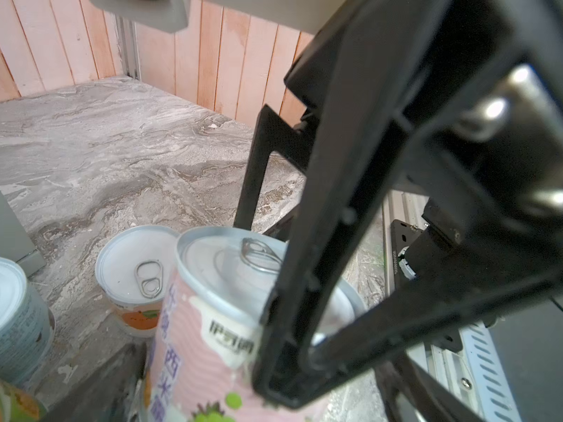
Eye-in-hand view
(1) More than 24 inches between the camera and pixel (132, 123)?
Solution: No
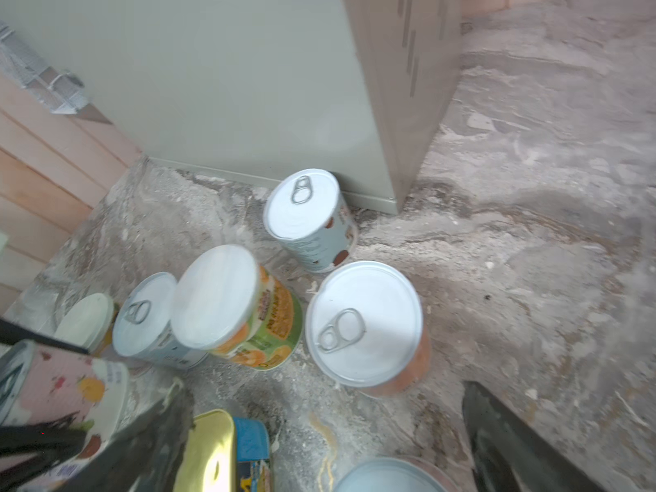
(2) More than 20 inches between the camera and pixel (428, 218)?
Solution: No
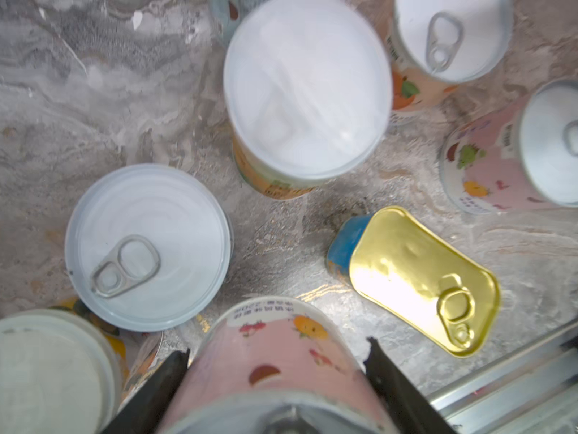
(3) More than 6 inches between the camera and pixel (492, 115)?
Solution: Yes
